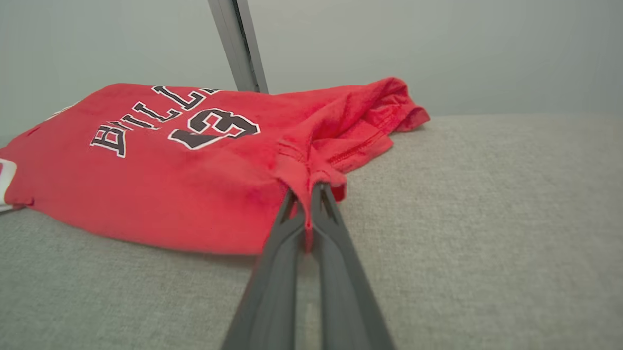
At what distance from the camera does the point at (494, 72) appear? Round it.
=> Approximately 44 centimetres.
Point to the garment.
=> (186, 168)
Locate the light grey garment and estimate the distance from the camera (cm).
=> I can't find the light grey garment in this picture.
